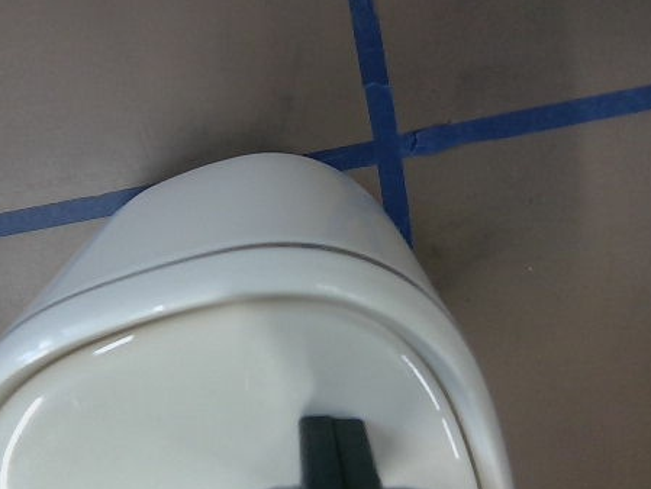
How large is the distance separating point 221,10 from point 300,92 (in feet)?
0.139

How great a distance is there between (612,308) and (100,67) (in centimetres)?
23.4

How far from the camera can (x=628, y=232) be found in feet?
0.936

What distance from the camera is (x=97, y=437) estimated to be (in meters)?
0.146

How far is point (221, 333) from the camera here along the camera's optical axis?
0.457 ft

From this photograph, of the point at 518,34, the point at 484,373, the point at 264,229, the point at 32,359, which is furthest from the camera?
the point at 484,373

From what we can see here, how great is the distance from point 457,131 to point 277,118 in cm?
7.1

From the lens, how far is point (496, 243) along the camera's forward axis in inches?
11.16

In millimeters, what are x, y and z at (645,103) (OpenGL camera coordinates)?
(125, 55, -266)

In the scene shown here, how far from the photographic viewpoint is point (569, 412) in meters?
0.316

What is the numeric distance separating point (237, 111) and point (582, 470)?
0.233 m

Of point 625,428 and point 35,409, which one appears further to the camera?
point 625,428

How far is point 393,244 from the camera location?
21.5cm

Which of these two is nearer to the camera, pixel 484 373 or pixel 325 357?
pixel 325 357

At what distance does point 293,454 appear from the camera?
6.03 inches

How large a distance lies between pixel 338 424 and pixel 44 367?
65mm

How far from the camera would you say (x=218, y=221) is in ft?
0.565

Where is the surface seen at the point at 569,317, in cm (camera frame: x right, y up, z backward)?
(10.5, -3.1, -29.8)

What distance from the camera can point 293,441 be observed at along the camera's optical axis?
152mm

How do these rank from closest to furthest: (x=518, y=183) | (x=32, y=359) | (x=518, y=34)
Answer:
(x=32, y=359), (x=518, y=34), (x=518, y=183)

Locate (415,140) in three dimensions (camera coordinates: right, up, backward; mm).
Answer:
(35, 41, -265)

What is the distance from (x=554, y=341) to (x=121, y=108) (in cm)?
20.8

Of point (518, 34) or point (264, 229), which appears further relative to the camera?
point (518, 34)
